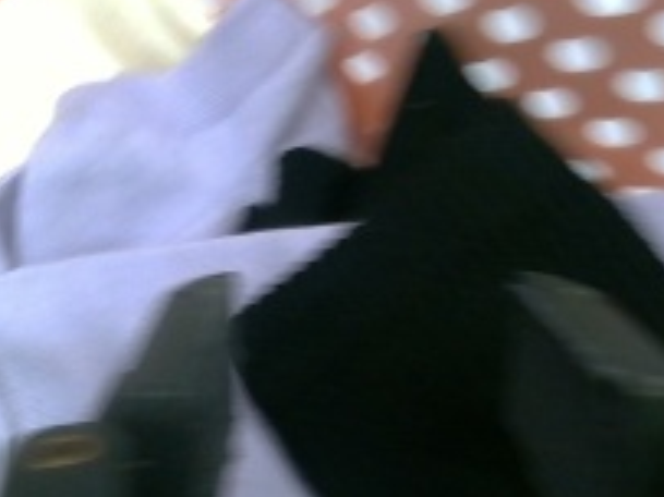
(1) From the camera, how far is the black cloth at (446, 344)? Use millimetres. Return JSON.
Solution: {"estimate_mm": 128}
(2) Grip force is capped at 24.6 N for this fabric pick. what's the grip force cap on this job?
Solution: 24.6 N
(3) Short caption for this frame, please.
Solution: Gripper over black and lavender fabric
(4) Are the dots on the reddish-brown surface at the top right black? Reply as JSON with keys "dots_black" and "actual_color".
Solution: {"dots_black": false, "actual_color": "white"}
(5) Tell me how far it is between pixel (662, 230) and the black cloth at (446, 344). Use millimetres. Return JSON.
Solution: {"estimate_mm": 59}
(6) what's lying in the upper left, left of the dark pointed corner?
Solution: crumpled pale lavender fabric
